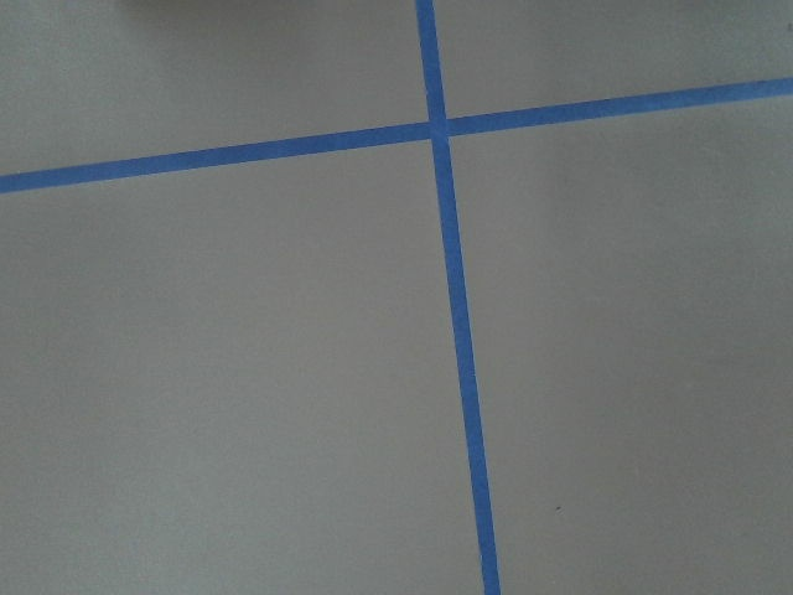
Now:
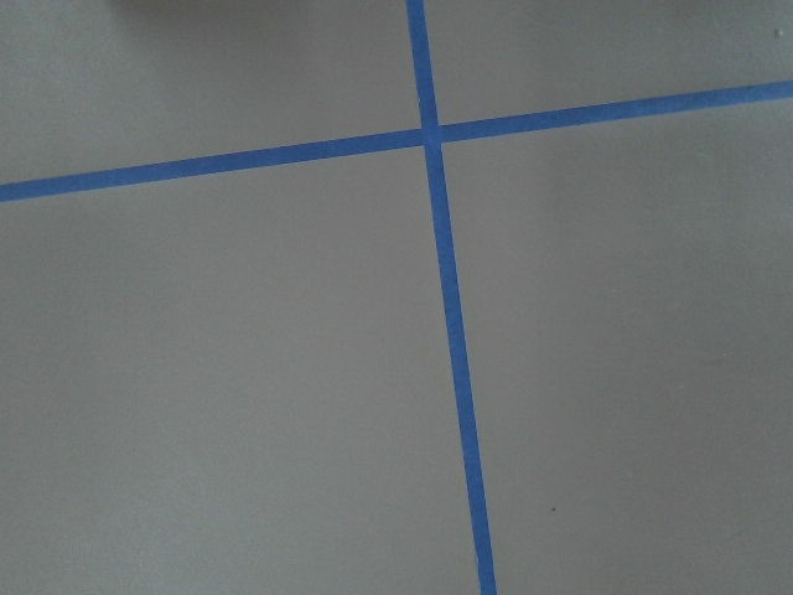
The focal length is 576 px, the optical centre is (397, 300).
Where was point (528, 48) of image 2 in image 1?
[537, 41]
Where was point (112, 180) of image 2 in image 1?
[115, 171]
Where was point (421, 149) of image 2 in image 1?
[429, 142]
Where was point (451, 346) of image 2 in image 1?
[457, 342]
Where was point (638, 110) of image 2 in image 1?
[649, 105]
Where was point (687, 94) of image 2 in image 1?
[698, 89]
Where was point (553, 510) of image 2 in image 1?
[558, 508]
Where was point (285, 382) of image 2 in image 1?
[289, 377]
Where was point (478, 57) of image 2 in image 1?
[487, 50]
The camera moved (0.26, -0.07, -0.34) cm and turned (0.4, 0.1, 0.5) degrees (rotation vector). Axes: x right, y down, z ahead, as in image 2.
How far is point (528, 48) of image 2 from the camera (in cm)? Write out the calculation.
Match in image 1: (537, 41)
Lens distortion: small
With the camera's turn undone = (537, 41) rotated by (-0.4, -0.1, -0.5) degrees = (533, 45)
Disparity in x = 533 − 528 = 5 px, too small to triangulate
Depth ≈ 32.6 cm
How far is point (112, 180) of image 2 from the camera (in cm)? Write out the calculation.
Match in image 1: (115, 171)
Lens distortion: small
With the camera's turn undone = (115, 171) rotated by (-0.4, -0.1, -0.5) degrees = (113, 178)
Disparity in y = 178 − 180 = -2 px, too small to triangulate
Depth ≈ 33.2 cm
